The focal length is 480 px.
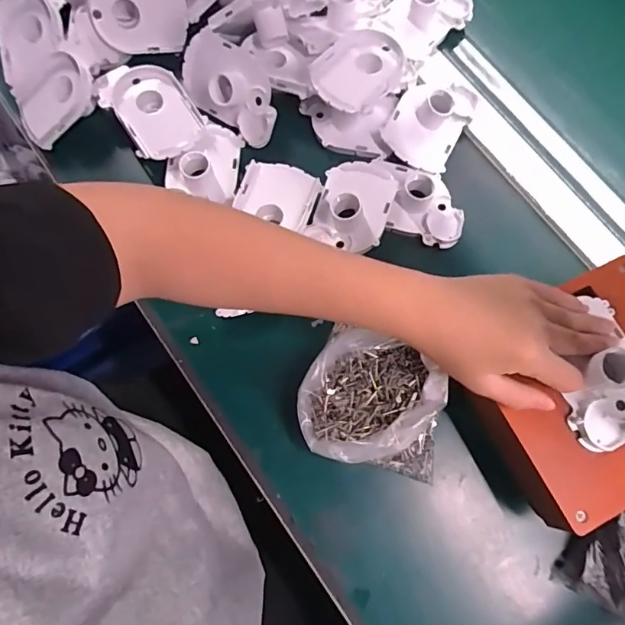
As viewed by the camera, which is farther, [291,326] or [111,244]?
[291,326]

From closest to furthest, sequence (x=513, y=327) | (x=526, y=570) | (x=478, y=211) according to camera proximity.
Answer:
1. (x=513, y=327)
2. (x=526, y=570)
3. (x=478, y=211)

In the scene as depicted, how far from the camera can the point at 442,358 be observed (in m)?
0.308

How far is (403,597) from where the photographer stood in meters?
0.353

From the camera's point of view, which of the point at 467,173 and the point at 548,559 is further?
the point at 467,173

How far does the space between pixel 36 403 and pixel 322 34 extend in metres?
0.419

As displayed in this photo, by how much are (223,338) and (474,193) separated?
269 millimetres

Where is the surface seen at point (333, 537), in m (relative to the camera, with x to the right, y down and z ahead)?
(0.018, 0.176, 0.364)

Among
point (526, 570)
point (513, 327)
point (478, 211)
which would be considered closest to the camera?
point (513, 327)

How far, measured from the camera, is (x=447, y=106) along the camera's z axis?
44.5cm

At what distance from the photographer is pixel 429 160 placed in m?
0.455

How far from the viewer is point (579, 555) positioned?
13.64 inches

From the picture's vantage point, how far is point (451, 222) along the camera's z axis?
43.3 cm

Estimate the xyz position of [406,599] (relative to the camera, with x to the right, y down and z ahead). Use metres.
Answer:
(0.073, 0.220, 0.352)

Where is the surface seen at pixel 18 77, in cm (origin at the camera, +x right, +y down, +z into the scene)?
(-27.6, -22.1, 47.8)

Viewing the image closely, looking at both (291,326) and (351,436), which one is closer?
(351,436)

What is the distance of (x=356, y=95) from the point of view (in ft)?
1.463

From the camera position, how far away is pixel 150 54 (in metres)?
0.480

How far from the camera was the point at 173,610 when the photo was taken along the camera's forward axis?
27.3 centimetres

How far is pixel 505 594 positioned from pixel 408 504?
96 millimetres

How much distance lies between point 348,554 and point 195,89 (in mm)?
437

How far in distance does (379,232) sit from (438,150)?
0.108 meters

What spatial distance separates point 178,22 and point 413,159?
266mm
